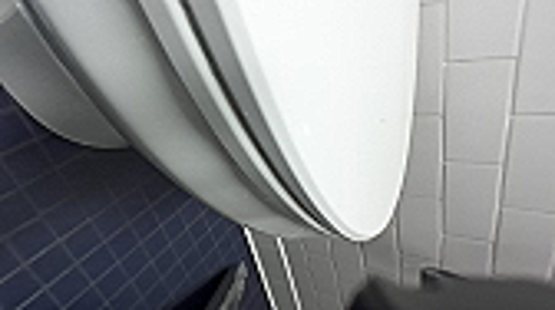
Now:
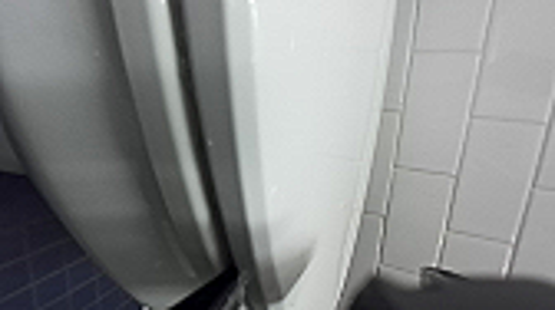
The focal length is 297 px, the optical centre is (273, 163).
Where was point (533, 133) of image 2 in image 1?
out of view
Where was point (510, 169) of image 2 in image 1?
out of view
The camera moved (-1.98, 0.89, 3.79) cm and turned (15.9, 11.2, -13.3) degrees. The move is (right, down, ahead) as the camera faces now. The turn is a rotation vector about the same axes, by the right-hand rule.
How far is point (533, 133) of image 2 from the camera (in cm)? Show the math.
Match in image 1: out of view, so can't triangulate
Depth ≈ 39.2 cm
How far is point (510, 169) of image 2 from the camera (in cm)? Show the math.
Match in image 1: out of view, so can't triangulate
Depth ≈ 40.4 cm
